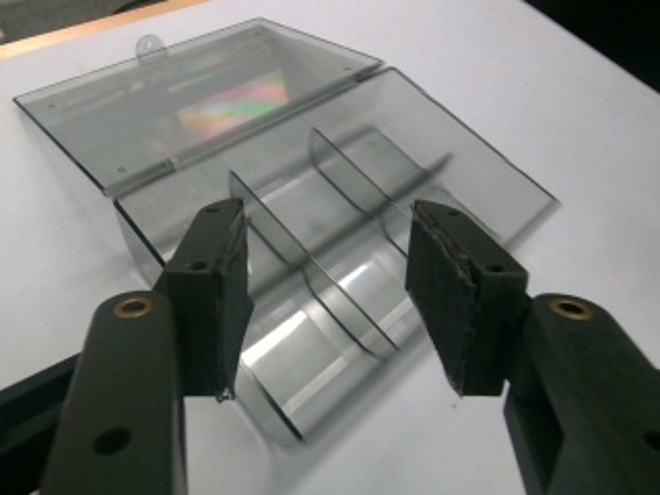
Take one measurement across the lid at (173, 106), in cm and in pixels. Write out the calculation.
Real size ≈ 17.7 cm
Edge pixels: (62, 147), (339, 47)
Apparent size = √((339 − 62)² + (147 − 47)²) = 294 px
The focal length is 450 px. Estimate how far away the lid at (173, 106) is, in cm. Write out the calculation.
Depth = focal length × real size ÷ apparent size = 450 × 17.7 ÷ 294 = 27.1 cm
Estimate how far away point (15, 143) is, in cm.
24.7
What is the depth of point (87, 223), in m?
0.228
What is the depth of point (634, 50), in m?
0.925
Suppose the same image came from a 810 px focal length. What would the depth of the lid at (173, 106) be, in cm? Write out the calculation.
Depth = focal length × real size ÷ apparent size = 810 × 17.7 ÷ 294 = 48.8 cm
